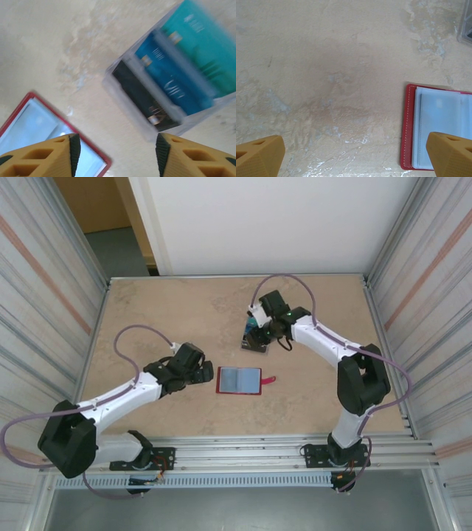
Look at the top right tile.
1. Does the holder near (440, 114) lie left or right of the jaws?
Looks like right.
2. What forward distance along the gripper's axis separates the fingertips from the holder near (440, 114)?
Something like 3.1 in.
